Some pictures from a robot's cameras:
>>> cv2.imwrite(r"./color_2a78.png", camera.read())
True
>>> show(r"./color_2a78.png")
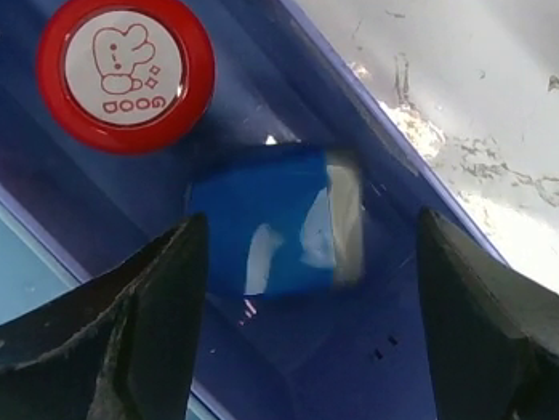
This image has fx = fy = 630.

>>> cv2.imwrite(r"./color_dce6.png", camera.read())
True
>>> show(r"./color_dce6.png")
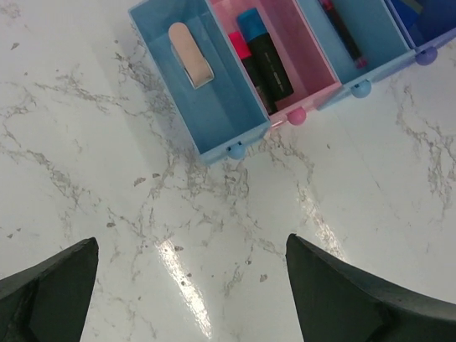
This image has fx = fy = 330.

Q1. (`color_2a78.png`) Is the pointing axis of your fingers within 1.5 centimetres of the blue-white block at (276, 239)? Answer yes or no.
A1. No

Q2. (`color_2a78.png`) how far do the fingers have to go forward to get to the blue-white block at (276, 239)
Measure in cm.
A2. 1.1 centimetres

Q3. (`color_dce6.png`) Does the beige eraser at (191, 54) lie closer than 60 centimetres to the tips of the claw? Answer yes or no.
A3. Yes

